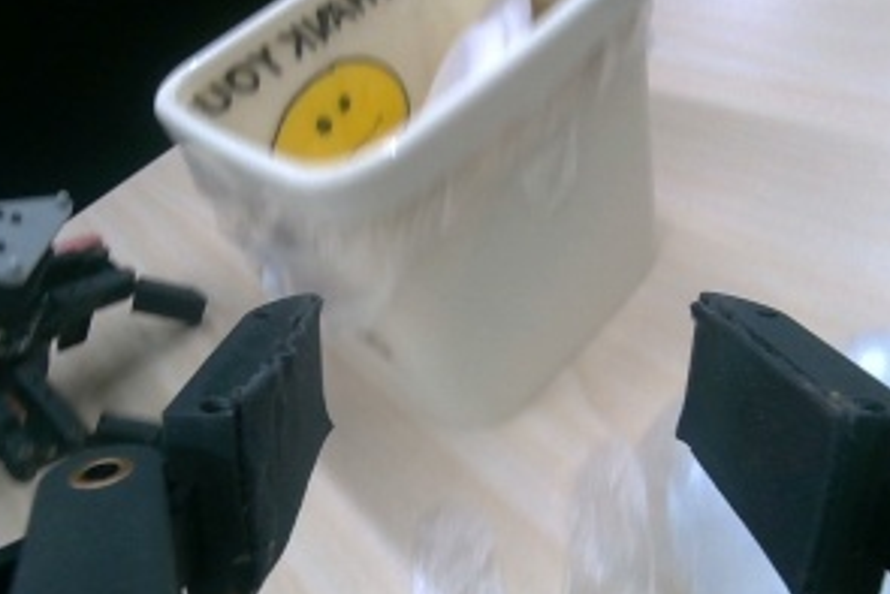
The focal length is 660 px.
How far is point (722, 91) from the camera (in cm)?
39.3
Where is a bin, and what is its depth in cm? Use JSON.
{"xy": [463, 221], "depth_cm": 21.2}
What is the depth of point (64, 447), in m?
0.299
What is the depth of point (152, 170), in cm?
56.9
